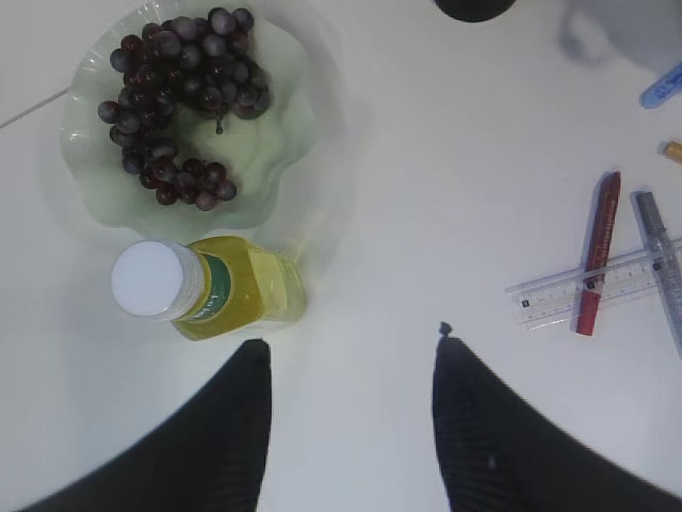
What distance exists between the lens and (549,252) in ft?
1.398

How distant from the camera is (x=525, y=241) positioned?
0.430 meters

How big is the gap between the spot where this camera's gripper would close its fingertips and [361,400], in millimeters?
327

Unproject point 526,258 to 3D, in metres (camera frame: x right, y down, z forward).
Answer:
(0.150, 0.016, 0.428)

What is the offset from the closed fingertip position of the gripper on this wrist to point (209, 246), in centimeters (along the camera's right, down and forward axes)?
(-8.4, -2.7, 20.1)

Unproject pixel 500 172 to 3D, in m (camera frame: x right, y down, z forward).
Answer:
(0.133, -0.056, 0.442)

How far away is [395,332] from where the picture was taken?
43.6 cm

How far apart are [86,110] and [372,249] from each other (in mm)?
276

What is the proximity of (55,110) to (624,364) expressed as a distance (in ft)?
1.821

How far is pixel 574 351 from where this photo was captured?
412 mm

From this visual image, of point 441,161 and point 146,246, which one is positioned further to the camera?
point 441,161

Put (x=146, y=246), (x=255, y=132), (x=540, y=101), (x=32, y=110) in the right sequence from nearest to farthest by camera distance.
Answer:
(x=146, y=246)
(x=540, y=101)
(x=255, y=132)
(x=32, y=110)

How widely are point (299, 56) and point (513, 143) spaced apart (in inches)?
7.59

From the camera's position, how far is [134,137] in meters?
0.453

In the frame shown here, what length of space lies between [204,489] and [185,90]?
0.407 metres

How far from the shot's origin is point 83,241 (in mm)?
493

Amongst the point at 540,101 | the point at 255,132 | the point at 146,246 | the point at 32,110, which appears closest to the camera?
the point at 146,246

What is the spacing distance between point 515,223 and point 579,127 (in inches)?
3.78

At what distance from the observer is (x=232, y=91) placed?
0.440m

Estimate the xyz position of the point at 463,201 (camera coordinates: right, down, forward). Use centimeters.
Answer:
(10.2, -3.2, 44.3)

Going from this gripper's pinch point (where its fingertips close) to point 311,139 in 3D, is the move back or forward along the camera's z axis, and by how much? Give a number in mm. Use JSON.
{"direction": "forward", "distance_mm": 301}

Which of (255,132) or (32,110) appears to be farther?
(32,110)

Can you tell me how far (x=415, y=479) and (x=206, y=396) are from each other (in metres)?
0.372

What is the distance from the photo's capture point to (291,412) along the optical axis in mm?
439

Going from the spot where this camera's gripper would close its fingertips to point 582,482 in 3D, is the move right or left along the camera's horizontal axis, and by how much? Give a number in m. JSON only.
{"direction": "right", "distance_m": 0.028}

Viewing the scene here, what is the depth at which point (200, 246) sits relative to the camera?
32.0 centimetres

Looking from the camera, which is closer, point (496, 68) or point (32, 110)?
point (496, 68)
